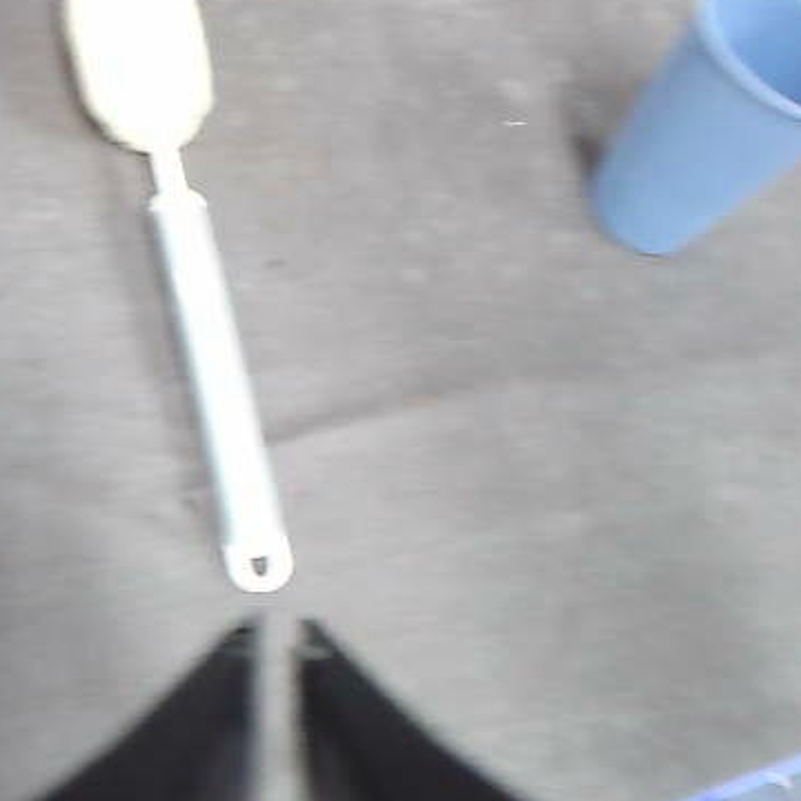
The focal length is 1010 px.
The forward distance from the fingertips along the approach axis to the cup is 0.365 metres.
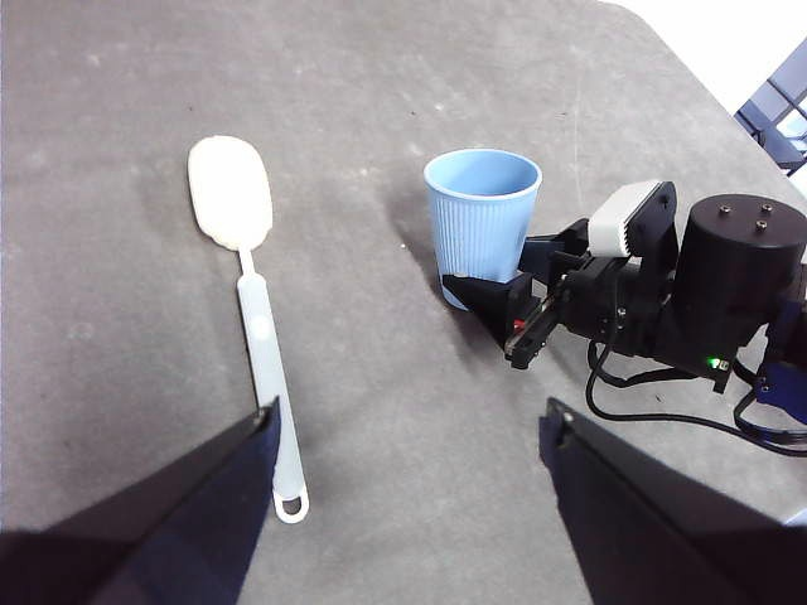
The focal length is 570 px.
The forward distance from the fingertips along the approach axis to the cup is 0.294 metres.
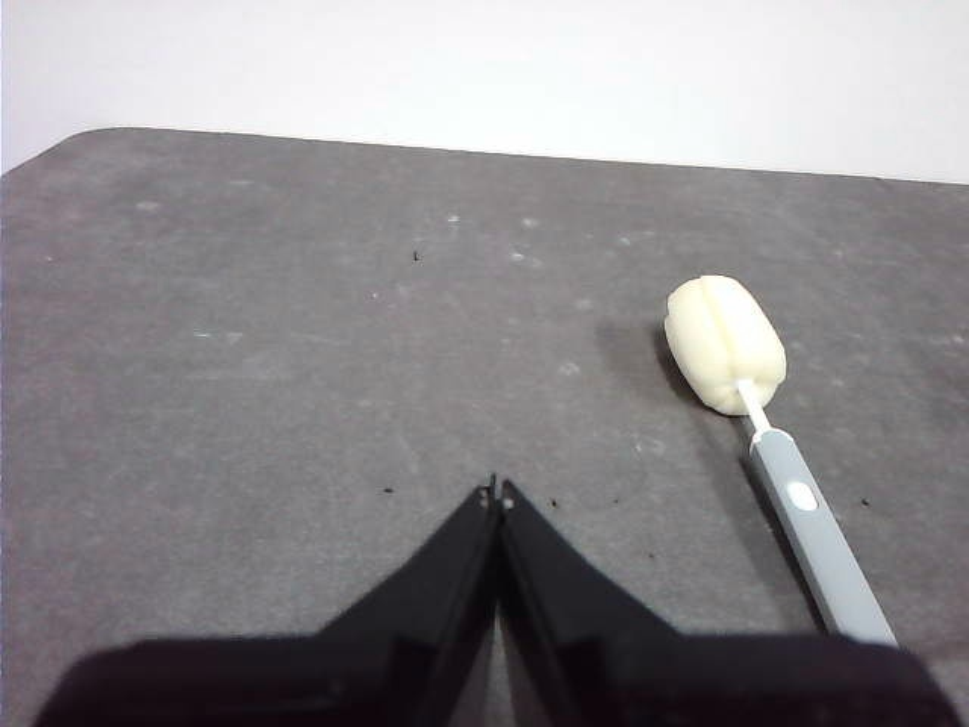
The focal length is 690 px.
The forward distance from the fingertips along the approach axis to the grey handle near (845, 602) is 0.104 metres.
